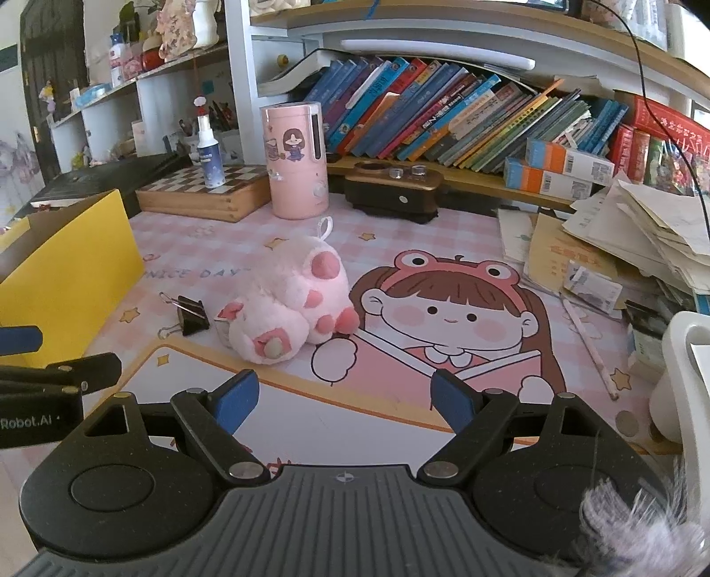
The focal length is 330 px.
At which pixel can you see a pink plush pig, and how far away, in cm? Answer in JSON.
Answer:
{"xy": [289, 306], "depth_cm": 22.9}

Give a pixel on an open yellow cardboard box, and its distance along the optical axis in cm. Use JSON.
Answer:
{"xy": [67, 270], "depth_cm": 23.8}

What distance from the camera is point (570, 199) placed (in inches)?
16.04

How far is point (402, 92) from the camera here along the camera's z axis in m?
0.475

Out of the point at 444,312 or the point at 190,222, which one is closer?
the point at 444,312

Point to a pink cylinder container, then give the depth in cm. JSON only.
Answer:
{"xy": [295, 160], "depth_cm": 40.5}

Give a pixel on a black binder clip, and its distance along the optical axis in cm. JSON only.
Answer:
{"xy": [192, 313], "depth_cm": 28.2}

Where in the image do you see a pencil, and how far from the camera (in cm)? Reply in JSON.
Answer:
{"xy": [590, 350], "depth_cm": 23.1}

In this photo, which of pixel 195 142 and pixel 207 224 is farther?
pixel 195 142

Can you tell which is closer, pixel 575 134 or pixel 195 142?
pixel 575 134

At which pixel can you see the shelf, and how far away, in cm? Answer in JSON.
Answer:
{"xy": [473, 178], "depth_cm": 47.6}

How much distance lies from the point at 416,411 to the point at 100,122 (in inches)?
50.78

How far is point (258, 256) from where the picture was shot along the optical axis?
0.382m

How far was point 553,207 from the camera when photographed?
0.414 metres

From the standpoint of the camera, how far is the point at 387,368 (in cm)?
24.3

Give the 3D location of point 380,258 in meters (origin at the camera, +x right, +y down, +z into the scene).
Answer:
(0.041, -0.039, 0.365)

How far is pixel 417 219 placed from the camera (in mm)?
427

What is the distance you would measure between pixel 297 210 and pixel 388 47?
301 millimetres

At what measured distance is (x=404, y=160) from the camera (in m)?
0.544

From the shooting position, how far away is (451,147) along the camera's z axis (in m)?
0.506

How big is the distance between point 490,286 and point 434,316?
79mm

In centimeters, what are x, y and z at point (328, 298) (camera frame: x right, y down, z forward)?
(-1.1, 0.2, 24.2)

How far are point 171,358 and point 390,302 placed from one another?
0.205 metres
